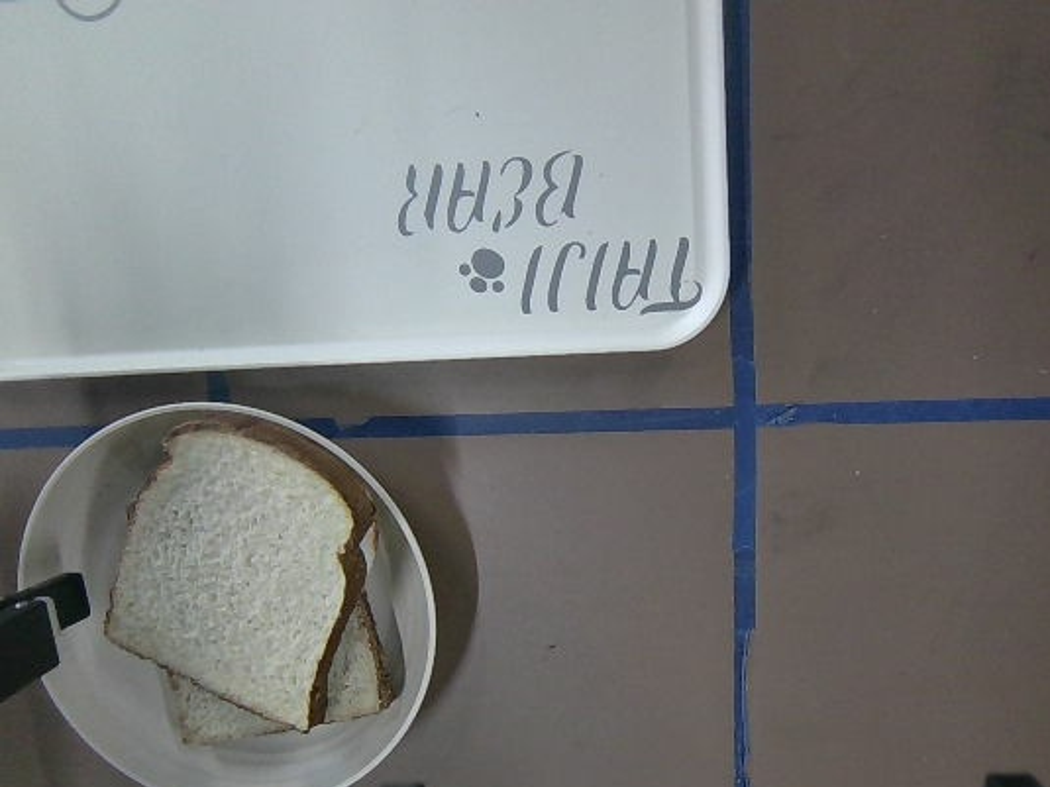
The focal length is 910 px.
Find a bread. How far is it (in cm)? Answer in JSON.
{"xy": [242, 570], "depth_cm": 40.2}
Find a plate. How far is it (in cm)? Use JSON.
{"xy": [106, 691], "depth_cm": 44.3}
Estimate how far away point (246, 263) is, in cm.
41.0
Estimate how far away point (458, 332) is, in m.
0.41
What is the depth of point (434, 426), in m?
0.42
